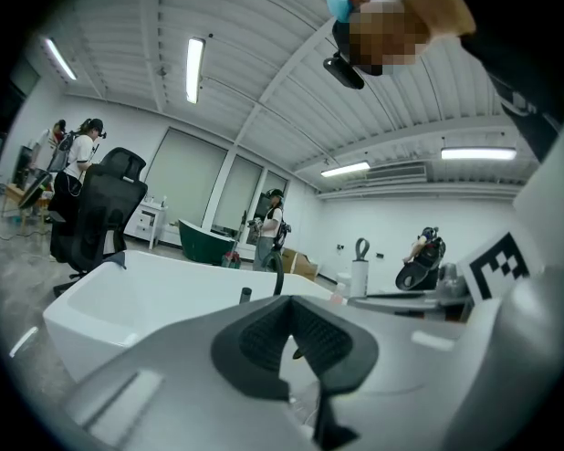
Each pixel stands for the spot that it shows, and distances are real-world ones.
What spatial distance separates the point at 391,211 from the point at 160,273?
3.922 metres

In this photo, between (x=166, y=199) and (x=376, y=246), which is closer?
(x=166, y=199)

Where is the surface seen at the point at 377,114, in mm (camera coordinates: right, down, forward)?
(1339, -1584, 1389)

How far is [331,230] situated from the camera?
3.991m

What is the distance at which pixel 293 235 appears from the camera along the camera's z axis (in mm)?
4036

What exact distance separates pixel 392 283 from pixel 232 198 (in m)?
4.127

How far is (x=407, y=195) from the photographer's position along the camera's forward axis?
7.990ft

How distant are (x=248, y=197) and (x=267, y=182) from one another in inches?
27.67

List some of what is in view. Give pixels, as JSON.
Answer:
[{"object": "office chair", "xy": [97, 218]}]

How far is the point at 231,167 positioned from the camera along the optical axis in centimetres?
311.0

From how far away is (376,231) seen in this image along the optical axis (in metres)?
2.912

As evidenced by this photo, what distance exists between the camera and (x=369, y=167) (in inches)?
86.22

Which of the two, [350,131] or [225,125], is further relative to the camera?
[225,125]

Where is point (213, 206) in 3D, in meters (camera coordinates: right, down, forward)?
(-1.545, -0.422, 2.894)

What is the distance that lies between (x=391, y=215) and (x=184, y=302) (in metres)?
3.758

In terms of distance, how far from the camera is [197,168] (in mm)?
2713

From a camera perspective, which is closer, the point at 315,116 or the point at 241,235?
the point at 315,116

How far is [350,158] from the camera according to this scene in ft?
8.451
